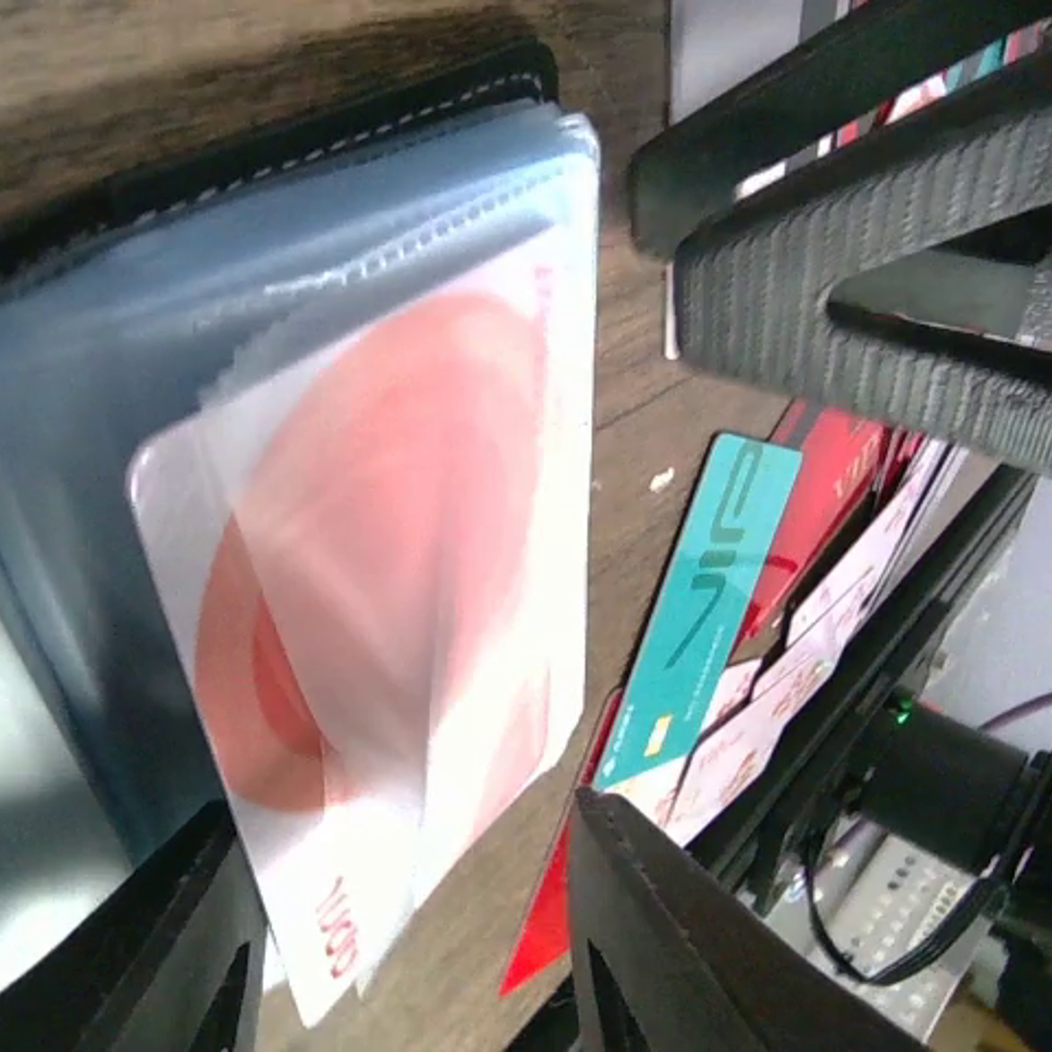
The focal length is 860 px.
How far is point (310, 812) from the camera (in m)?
0.092
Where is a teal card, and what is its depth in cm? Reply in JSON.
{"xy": [746, 481], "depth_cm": 19.7}
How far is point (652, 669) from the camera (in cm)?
19.5
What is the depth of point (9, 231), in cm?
6.7
